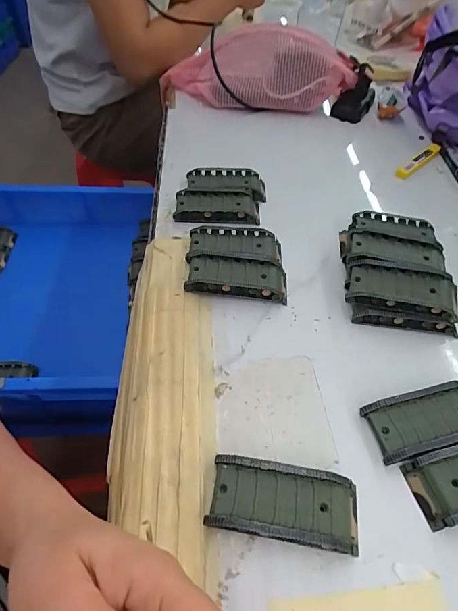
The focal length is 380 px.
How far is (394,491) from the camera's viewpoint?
264 millimetres

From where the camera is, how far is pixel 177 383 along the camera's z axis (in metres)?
0.298

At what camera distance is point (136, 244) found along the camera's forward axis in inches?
24.88

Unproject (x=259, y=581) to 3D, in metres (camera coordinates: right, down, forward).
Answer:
(0.019, 0.168, 0.229)

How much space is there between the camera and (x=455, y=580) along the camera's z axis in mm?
232

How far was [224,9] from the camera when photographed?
74.4 centimetres

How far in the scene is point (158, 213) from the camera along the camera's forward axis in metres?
0.445

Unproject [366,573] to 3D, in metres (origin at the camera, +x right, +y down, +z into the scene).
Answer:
(0.085, 0.166, 0.232)

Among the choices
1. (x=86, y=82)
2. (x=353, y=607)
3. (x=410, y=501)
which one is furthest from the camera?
(x=86, y=82)

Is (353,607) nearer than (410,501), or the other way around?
(353,607)

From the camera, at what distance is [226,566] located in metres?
0.233

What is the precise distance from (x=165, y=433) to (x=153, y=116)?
0.785 meters

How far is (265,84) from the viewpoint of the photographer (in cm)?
60.6

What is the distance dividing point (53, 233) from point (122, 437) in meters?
0.504

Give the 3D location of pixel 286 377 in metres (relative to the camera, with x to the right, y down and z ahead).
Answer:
(0.049, 0.060, 0.316)

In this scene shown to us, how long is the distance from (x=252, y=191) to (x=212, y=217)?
65 millimetres

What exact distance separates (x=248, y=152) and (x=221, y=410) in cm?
50.5

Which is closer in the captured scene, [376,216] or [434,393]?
[434,393]

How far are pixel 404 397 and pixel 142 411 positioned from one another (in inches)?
7.91

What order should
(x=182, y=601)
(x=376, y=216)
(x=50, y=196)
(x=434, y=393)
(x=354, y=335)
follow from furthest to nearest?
(x=50, y=196)
(x=376, y=216)
(x=354, y=335)
(x=434, y=393)
(x=182, y=601)

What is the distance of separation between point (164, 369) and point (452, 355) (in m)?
0.253

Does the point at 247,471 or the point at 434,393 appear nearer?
the point at 247,471

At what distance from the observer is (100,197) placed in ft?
2.070
